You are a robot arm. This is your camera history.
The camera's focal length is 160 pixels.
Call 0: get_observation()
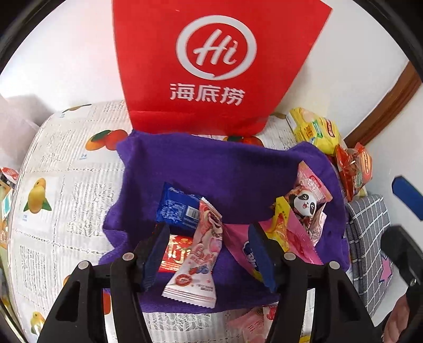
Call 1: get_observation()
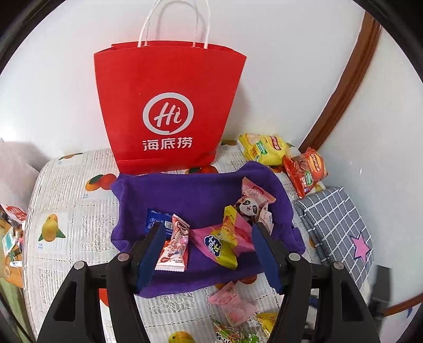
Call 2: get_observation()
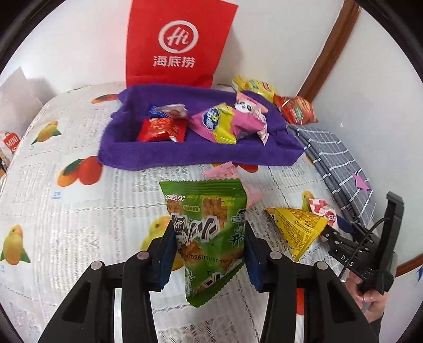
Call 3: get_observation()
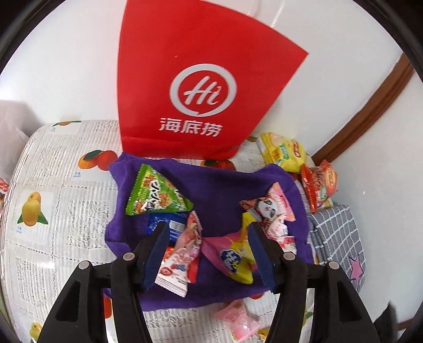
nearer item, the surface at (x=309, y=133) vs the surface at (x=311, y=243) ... the surface at (x=311, y=243)
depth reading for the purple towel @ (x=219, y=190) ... 289 millimetres
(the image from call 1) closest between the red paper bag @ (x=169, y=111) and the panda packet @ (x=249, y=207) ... the red paper bag
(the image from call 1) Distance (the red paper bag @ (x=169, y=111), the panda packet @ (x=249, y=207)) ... 220 millimetres
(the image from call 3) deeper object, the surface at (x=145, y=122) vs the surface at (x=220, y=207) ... the surface at (x=220, y=207)
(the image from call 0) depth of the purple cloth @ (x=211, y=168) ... 227 millimetres
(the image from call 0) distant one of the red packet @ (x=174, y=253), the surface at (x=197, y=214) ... the surface at (x=197, y=214)
